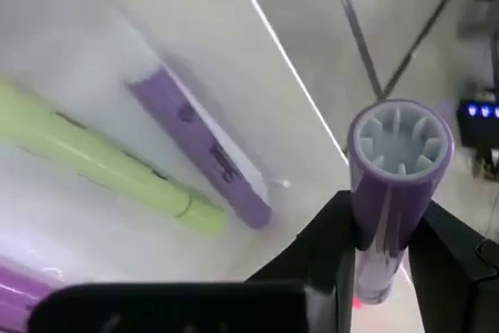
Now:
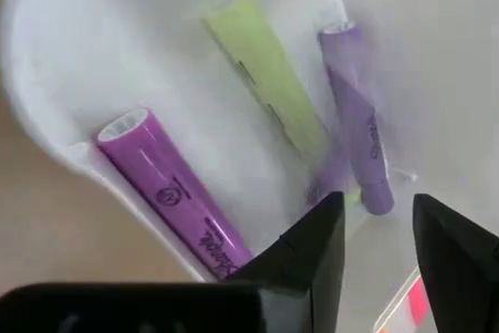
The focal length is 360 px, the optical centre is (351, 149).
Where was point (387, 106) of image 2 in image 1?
[235, 129]
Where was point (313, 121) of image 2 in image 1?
[153, 167]
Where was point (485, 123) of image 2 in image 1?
[314, 133]
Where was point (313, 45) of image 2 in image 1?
[128, 98]
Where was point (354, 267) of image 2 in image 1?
hidden
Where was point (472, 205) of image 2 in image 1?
hidden
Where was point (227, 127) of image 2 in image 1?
[52, 203]
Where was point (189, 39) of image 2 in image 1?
out of view
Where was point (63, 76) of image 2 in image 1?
out of view
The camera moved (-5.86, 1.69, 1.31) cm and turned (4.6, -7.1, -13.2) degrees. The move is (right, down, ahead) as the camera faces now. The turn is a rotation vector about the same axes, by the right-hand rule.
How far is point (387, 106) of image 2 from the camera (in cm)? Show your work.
Match in image 1: (235, 129)
Lens distortion: small
Without the rotation = (235, 129) rotated by (-4.6, 7.1, 13.2) degrees = (287, 138)
Disparity in x = 287 - 387 = -100 px
Pixels from centre = 287 - 351 = -64 px
Depth = (focal length * move right - pixels from centre * move ahead) / disparity = (360 * (-5.86) - (-64) * 1.31) / (-100) = (-2109.6 - (-83.84)) / (-100) = -2025.76 / (-100) = 20.3 cm
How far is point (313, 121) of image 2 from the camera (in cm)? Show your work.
Match in image 1: (153, 167)
Lens distortion: small
Without the rotation = (153, 167) rotated by (-4.6, 7.1, 13.2) degrees = (205, 156)
Disparity in x = 205 - 313 = -108 px
Pixels from centre = 205 - 351 = -146 px
Depth = (focal length * move right - pixels from centre * move ahead) / disparity = (360 * (-5.86) - (-146) * 1.31) / (-108) = (-2109.6 - (-191.26)) / (-108) = -1918.34 / (-108) = 17.8 cm
